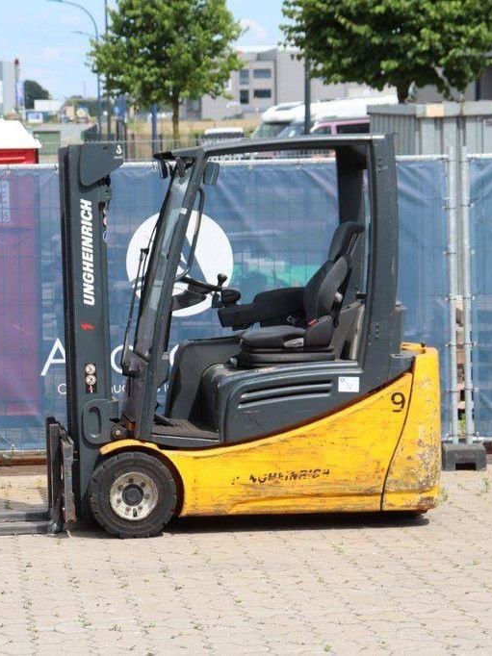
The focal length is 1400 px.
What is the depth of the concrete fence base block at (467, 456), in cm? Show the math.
Endpoints: (442, 456), (486, 456)
Actual size ≈ 31.9 cm
Size in the image = 486 - 442 = 44 px
Distance from the camera = focal length · actual size / size in the image = 1400 · 31.9 / 44 = 1015.0 cm
